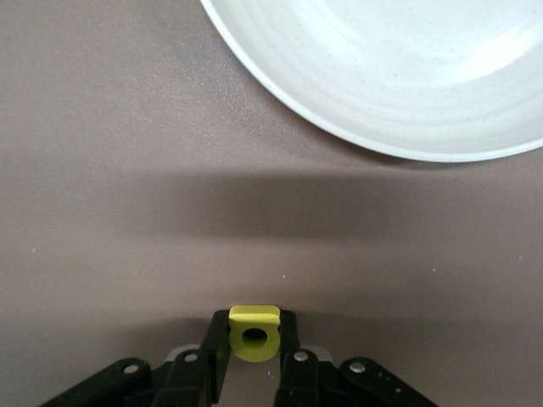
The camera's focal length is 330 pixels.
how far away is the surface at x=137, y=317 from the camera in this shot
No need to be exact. ~16 cm.
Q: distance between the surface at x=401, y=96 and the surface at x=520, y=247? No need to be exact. ~9 cm.
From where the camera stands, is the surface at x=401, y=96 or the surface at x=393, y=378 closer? The surface at x=393, y=378.
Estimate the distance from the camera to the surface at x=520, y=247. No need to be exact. ~15 cm.
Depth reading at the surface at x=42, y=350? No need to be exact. ~16 cm.
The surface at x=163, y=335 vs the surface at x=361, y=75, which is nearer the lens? The surface at x=361, y=75.
